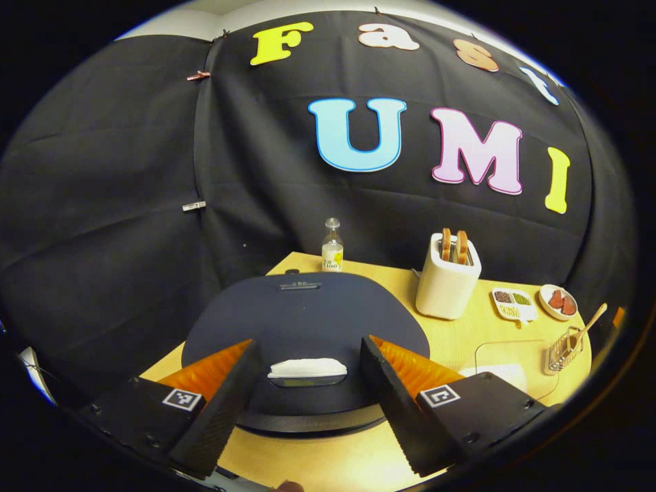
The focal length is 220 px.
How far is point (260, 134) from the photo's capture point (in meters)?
0.708

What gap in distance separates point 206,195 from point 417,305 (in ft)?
3.002

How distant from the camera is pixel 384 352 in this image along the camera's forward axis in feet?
0.394

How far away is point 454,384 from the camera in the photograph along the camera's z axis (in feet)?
0.217

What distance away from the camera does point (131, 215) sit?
20.32 inches

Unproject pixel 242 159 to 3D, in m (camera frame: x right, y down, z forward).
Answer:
(-0.338, -0.400, 0.769)

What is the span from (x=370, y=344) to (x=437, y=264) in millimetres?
372

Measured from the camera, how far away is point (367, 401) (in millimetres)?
105

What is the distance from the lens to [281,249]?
2.914ft

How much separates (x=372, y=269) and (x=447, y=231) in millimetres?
304

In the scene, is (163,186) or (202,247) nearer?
(163,186)

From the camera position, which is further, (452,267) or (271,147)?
(271,147)

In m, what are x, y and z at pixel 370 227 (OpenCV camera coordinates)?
(0.150, -0.074, 0.751)

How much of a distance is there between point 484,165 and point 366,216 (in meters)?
0.481

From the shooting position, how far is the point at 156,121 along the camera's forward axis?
500mm

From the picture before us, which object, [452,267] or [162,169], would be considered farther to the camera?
[162,169]

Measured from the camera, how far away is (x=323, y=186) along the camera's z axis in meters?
0.743
